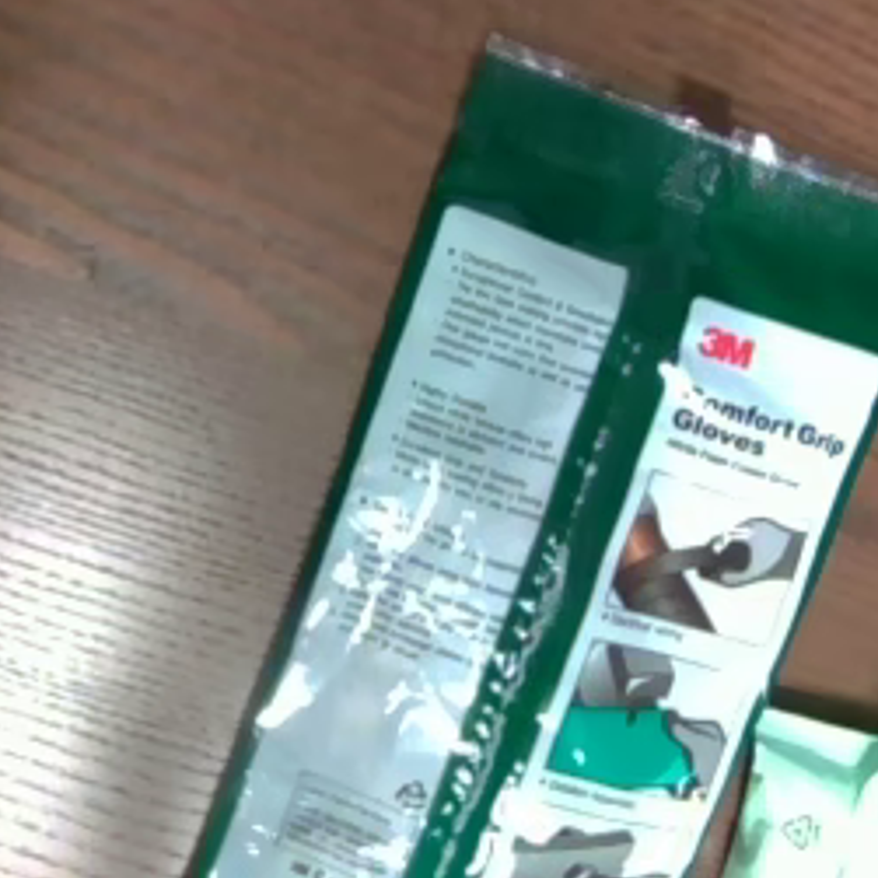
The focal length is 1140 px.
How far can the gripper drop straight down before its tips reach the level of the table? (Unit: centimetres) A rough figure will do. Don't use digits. twenty-one centimetres
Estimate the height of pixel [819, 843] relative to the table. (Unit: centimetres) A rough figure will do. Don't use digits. two centimetres
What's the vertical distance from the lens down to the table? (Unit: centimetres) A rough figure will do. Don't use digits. thirty centimetres
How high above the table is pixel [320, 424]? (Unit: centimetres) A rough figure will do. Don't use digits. zero centimetres
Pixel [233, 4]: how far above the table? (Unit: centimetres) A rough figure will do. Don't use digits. zero centimetres
